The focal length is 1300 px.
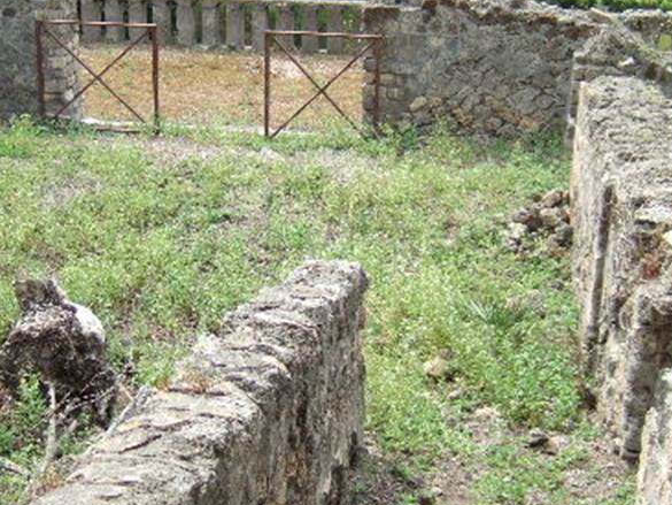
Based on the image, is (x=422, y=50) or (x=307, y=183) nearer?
(x=307, y=183)

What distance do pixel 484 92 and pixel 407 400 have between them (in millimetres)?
6608

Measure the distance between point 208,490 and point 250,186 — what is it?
22.8 ft

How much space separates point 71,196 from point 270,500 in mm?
6015

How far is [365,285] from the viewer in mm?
6260

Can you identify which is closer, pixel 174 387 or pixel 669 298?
pixel 174 387

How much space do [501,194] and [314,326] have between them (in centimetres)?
560

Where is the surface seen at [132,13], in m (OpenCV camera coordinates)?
(-2.69, -3.16, 17.18)

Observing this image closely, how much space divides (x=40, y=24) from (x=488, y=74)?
14.4 ft

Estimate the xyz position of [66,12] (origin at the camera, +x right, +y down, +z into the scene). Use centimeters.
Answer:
(-268, -239, 1286)

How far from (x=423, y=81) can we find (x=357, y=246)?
414 cm

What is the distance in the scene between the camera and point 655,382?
595 centimetres

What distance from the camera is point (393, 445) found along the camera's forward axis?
6485mm

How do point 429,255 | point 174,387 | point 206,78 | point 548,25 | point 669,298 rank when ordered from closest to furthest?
point 174,387 < point 669,298 < point 429,255 < point 548,25 < point 206,78

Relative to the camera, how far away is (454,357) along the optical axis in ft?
24.5

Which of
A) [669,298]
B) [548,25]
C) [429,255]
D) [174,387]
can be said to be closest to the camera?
[174,387]

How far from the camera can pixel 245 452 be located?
411 centimetres

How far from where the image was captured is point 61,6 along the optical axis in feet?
42.0

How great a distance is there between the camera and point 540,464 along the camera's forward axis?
250 inches

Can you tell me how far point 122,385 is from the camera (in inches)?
261

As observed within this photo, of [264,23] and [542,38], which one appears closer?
[542,38]

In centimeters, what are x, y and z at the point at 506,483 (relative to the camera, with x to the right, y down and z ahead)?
(79, 108, 609)

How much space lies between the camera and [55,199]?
9.97 meters
